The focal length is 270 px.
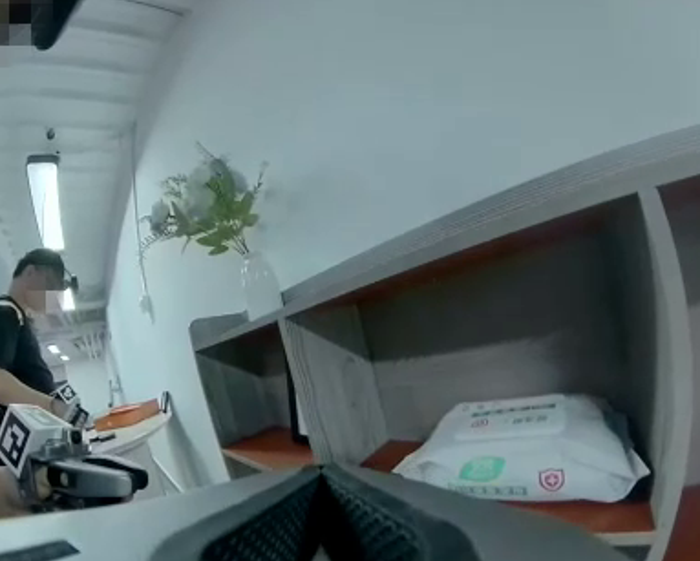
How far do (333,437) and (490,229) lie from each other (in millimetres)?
267

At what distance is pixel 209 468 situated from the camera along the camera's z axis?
888mm

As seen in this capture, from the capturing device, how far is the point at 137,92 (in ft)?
4.248

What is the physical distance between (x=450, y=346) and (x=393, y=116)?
29.8cm

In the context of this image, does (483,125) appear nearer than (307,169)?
Yes

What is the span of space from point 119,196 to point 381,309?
7.858 feet

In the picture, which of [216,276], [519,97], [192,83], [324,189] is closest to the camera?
[519,97]

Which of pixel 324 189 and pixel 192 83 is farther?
pixel 192 83

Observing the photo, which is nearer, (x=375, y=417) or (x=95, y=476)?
(x=95, y=476)

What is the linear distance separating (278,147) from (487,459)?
55.5cm

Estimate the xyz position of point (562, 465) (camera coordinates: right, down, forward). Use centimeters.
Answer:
(15.5, 12.3, 14.6)

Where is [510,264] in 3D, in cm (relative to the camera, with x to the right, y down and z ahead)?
(16.4, -2.0, 26.9)

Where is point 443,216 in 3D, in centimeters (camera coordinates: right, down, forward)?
(10.5, -7.3, 30.9)

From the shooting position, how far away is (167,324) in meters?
1.038

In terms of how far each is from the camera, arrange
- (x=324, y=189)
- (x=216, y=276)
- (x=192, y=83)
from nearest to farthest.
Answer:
1. (x=324, y=189)
2. (x=216, y=276)
3. (x=192, y=83)

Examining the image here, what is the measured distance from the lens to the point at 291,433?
1.526ft

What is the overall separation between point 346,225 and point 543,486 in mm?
368

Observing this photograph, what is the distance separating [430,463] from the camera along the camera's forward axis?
0.207 metres

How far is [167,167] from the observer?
945 mm

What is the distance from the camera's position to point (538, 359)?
24.9 centimetres

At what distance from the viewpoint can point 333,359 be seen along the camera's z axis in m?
0.325

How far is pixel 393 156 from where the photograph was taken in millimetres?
349

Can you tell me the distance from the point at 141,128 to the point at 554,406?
1.998 meters
